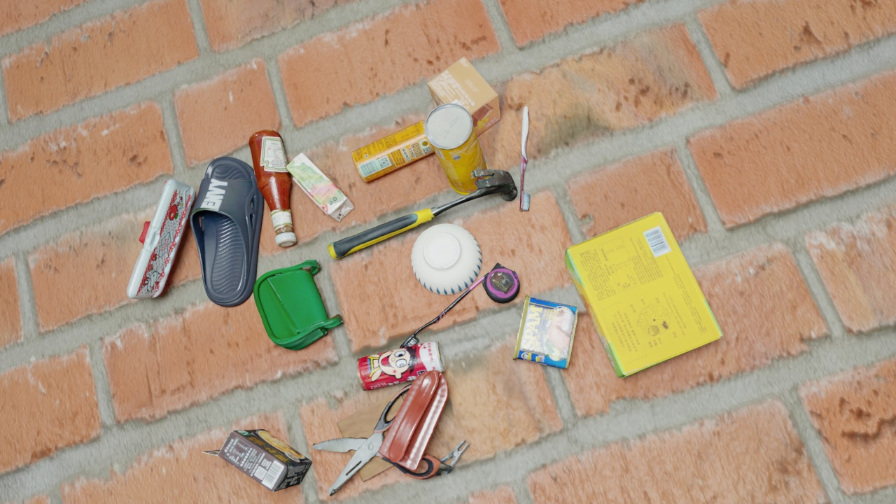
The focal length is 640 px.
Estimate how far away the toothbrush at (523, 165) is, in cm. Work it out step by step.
Opposite edges: (524, 106), (524, 211)
Physical size across the view ≈ 17.8 cm
Apparent size = 211 - 106 = 105 px
Depth = focal length · physical size / apparent size = 640 · 17.8 / 105 = 108.5 cm
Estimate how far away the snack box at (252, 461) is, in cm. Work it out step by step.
Opposite edges: (227, 436), (303, 479)
Physical size across the view ≈ 13.2 cm
Apparent size = √((303 - 227)² + (479 - 436)²) = 87 px
Depth = focal length · physical size / apparent size = 640 · 13.2 / 87 = 97.1 cm
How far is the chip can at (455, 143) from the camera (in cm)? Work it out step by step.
Opposite edges: (436, 107), (476, 189)
Physical size across the view ≈ 14.2 cm
Apparent size = √((476 - 436)² + (189 - 107)²) = 91 px
Depth = focal length · physical size / apparent size = 640 · 14.2 / 91 = 99.9 cm
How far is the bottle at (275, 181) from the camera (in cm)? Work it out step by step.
Opposite edges: (263, 130), (286, 246)
Physical size across the view ≈ 20.5 cm
Apparent size = √((286 - 263)² + (246 - 130)²) = 118 px
Depth = focal length · physical size / apparent size = 640 · 20.5 / 118 = 111.2 cm
